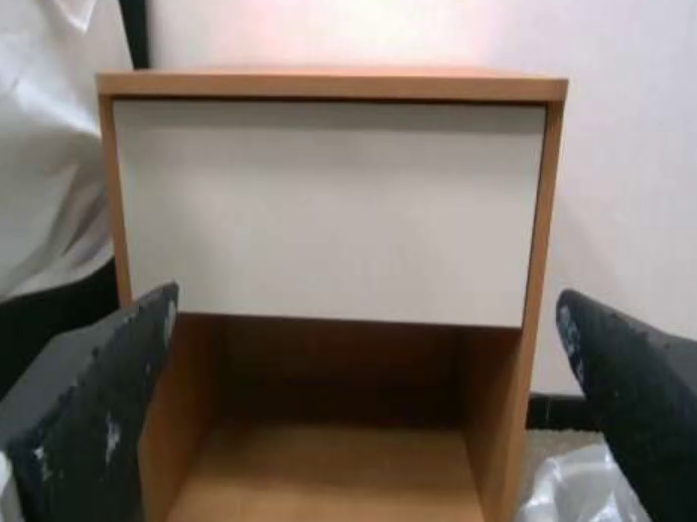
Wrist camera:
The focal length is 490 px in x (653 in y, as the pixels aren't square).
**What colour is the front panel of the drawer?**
The drawer's front panel is off-white.

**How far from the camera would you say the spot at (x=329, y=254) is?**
42.9cm

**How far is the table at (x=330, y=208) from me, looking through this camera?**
42.1cm

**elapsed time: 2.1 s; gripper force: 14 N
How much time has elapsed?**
2.1 s

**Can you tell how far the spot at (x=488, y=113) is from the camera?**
39.8cm

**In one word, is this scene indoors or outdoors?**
Indoors

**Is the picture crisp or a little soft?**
A little soft

